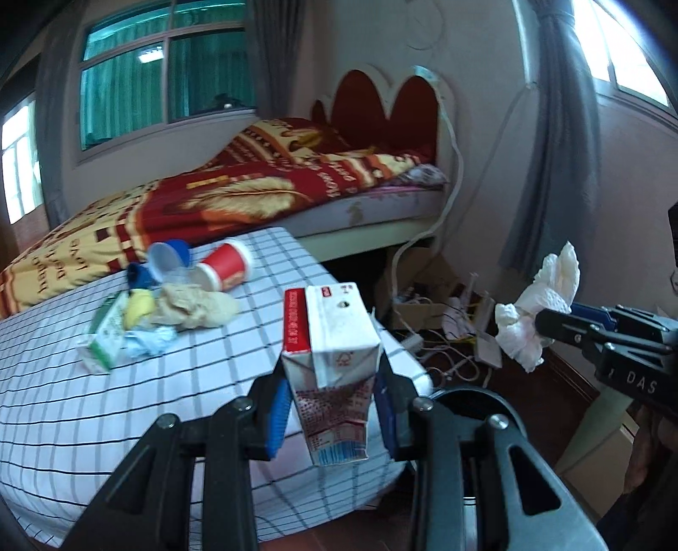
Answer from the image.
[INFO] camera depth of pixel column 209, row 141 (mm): 1589
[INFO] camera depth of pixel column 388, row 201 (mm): 821
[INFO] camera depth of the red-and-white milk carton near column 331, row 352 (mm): 89
